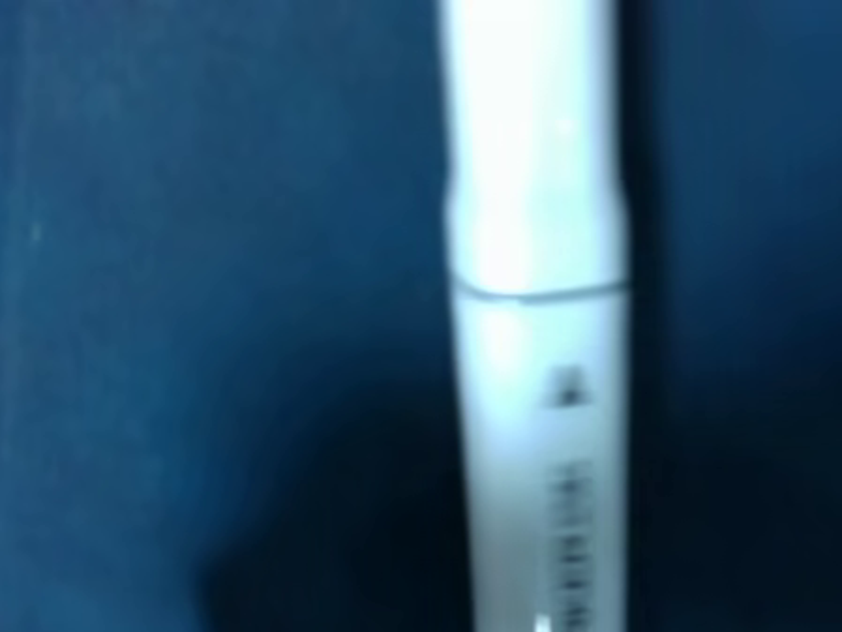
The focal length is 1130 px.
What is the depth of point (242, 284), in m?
0.120
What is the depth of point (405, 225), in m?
0.118
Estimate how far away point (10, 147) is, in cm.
11.2
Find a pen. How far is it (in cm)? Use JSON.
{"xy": [535, 471], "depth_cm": 11.2}
